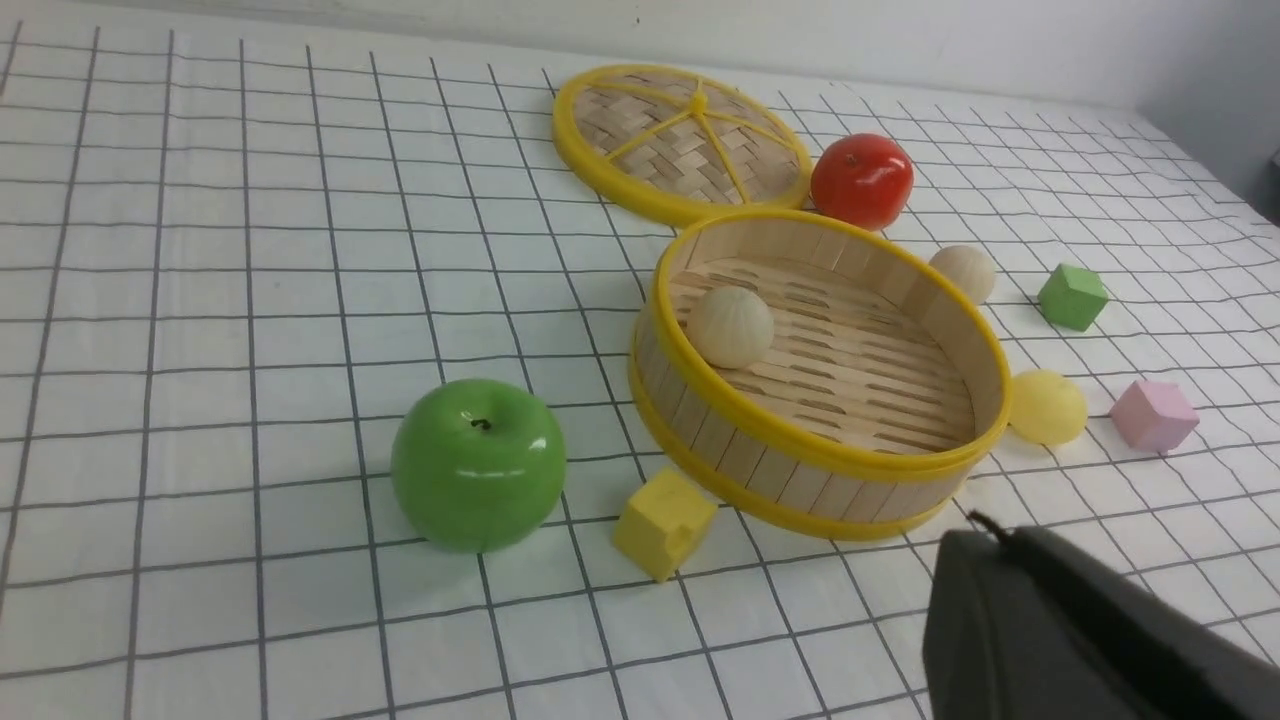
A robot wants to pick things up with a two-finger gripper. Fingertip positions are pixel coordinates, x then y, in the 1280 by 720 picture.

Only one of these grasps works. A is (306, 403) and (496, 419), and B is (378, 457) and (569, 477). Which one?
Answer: B

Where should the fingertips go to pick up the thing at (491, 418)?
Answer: [[381, 453], [570, 492]]

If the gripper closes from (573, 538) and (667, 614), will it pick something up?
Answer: No

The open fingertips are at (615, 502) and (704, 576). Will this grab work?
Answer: Yes

